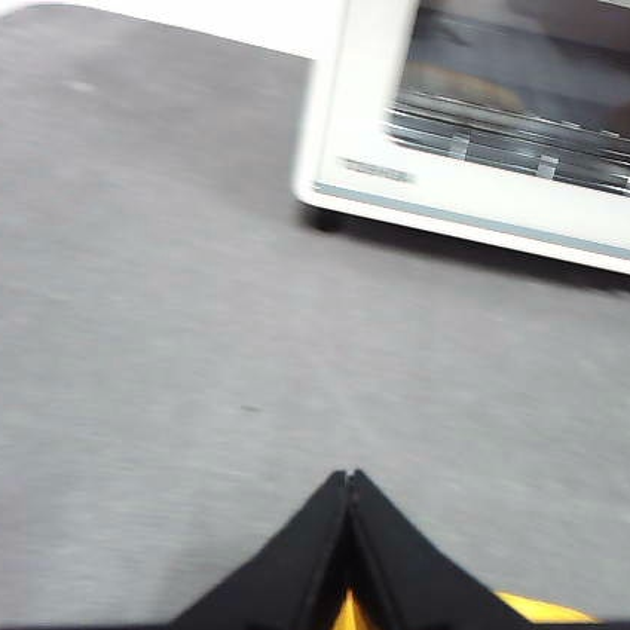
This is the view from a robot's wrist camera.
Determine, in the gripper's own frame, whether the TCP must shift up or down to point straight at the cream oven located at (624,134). Up.
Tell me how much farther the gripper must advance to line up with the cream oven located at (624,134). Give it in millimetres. 272mm.
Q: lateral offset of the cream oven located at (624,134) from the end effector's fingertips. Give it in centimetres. 14.6cm to the right.
